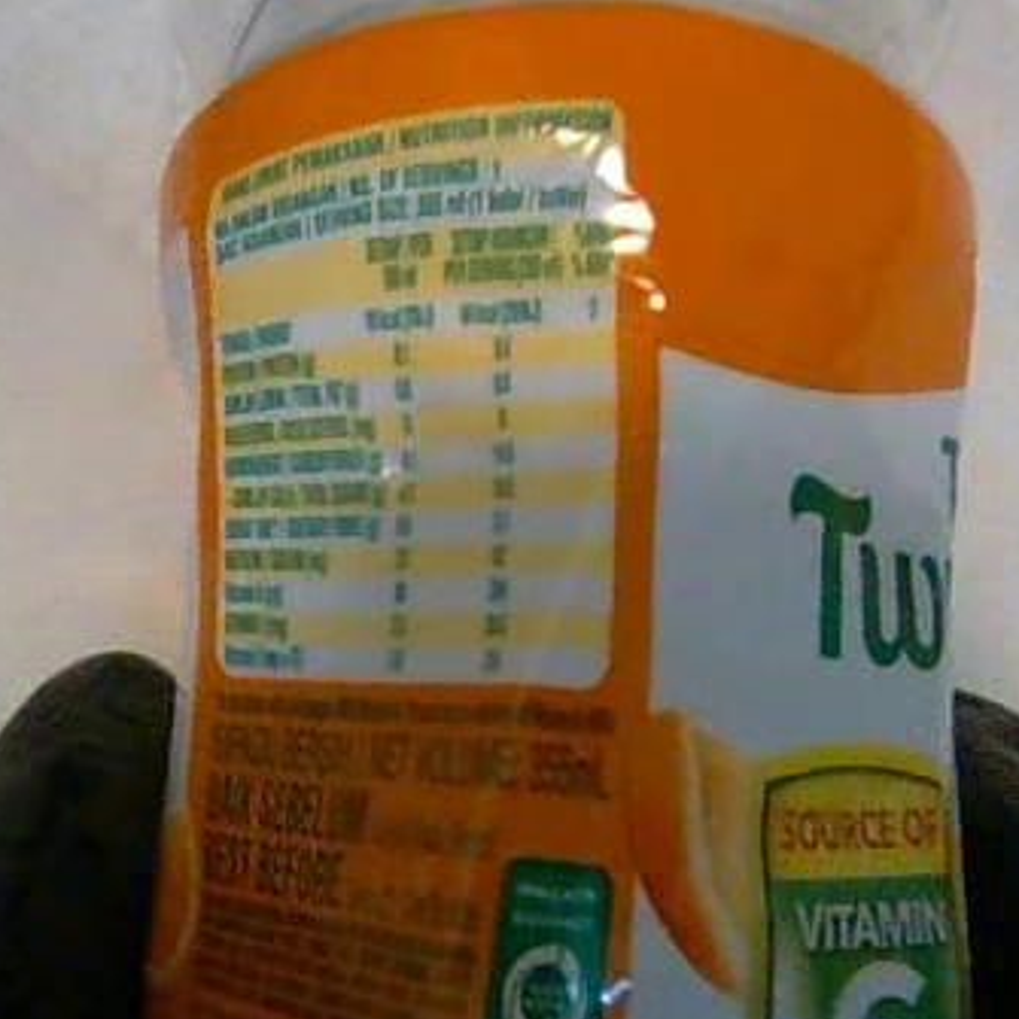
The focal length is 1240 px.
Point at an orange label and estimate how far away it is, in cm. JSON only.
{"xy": [463, 859], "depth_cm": 6.2}
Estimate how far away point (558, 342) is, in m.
0.064
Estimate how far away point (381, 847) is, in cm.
6.3
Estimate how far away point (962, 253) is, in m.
0.075
